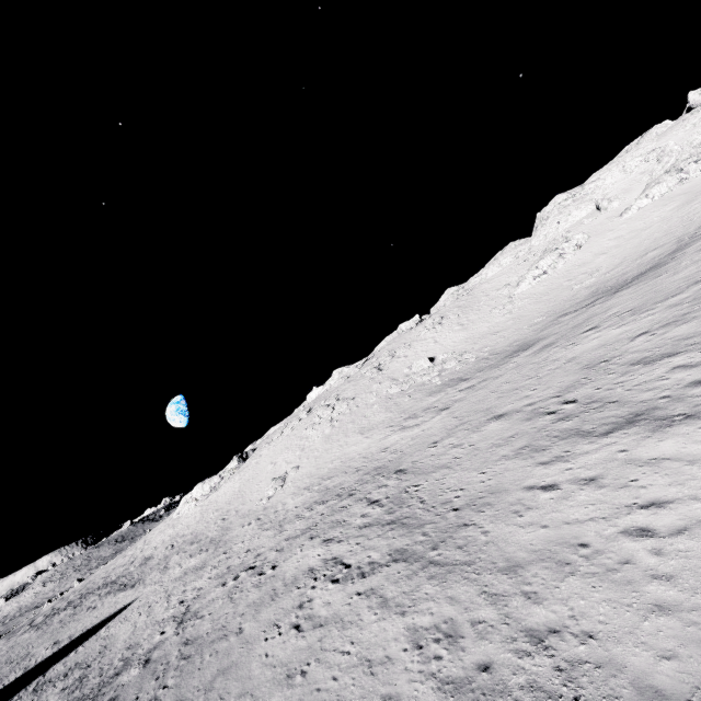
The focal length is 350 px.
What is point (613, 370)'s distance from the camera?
16.8 m

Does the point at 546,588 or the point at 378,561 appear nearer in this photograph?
the point at 546,588

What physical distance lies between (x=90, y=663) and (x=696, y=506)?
107ft

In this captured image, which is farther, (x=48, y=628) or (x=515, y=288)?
(x=515, y=288)

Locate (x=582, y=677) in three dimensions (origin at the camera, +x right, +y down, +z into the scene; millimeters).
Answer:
(4392, 6198, 6645)

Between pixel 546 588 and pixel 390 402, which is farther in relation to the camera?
pixel 390 402

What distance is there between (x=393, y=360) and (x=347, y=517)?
33050mm

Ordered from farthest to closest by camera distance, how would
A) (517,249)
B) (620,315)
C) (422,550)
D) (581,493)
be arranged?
(517,249) > (620,315) > (422,550) > (581,493)

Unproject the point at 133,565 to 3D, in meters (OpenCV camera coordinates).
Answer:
(-25.76, 25.50, 41.53)

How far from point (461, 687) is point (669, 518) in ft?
21.0

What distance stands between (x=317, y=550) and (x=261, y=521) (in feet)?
50.2

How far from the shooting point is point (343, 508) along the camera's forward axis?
69.2ft

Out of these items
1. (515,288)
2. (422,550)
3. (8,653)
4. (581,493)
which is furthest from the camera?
(515,288)

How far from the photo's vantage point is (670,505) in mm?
8938

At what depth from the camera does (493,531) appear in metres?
11.7

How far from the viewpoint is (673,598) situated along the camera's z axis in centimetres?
704

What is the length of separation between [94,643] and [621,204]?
74051 mm

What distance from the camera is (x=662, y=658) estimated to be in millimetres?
6258

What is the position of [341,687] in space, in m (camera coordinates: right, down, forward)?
(-0.25, 8.87, 9.23)

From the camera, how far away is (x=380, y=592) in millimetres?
11945

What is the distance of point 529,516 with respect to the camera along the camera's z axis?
37.4 feet

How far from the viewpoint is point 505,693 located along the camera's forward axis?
7.07m

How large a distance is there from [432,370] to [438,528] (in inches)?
1080
